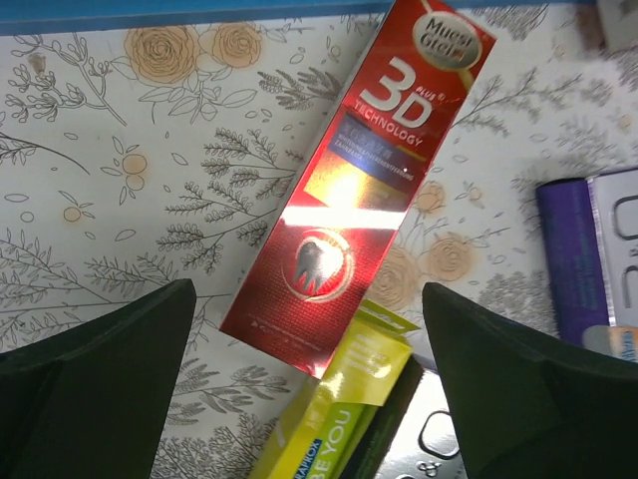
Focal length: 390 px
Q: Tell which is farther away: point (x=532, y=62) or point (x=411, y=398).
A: point (x=532, y=62)
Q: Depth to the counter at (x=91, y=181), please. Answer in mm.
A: 209
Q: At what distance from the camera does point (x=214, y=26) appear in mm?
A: 217
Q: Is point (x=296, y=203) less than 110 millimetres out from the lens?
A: No.
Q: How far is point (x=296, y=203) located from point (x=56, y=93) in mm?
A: 145
